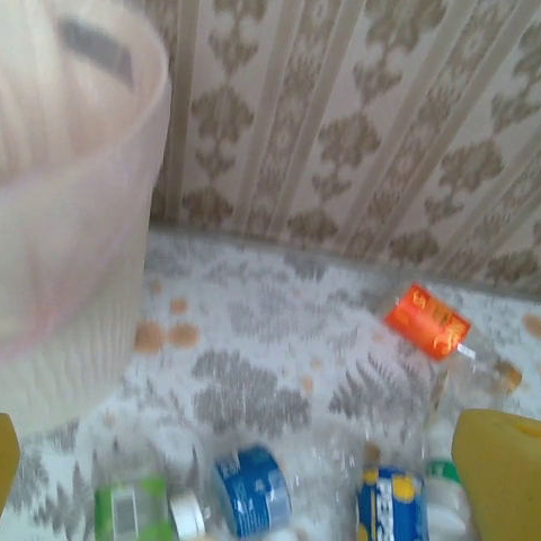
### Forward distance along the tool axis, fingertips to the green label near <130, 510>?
around 14.1 centimetres

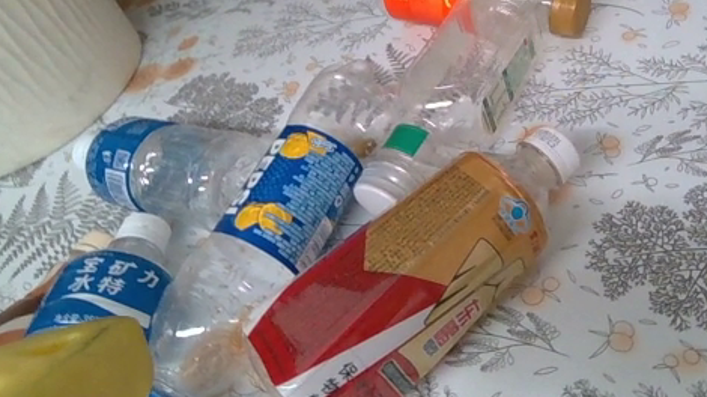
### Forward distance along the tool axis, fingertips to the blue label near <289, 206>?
around 19.6 centimetres

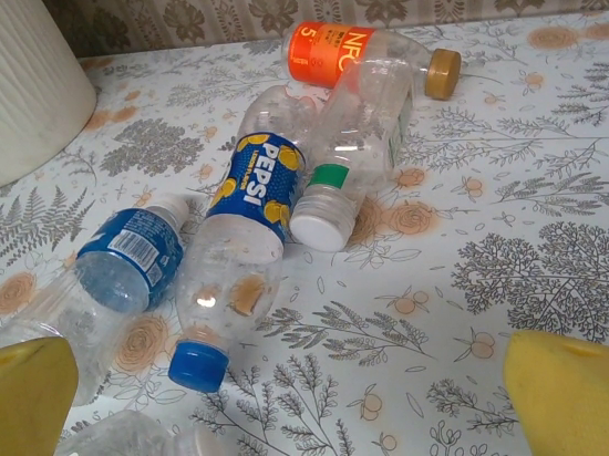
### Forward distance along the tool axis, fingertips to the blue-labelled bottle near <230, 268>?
around 13.2 centimetres

